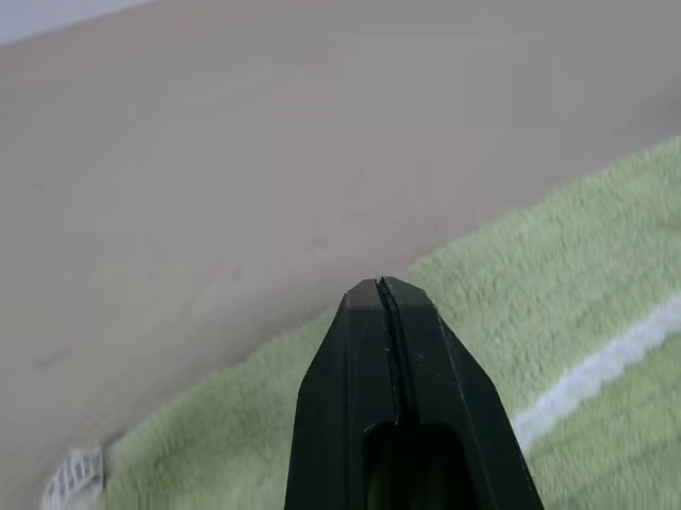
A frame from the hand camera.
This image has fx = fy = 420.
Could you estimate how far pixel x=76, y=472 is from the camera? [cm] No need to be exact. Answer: In this image, the depth of pixel x=76, y=472 is roughly 13 cm.
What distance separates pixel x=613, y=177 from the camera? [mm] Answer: The distance from the camera to pixel x=613, y=177 is 172 mm.
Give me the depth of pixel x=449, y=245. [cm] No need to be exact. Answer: The camera is separated from pixel x=449, y=245 by 16 cm.
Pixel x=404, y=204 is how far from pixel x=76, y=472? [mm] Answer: Pixel x=76, y=472 and pixel x=404, y=204 sit about 158 mm from each other.
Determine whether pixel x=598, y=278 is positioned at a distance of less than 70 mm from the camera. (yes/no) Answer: no
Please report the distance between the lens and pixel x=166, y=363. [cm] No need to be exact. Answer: The distance from the camera to pixel x=166, y=363 is 16 cm.
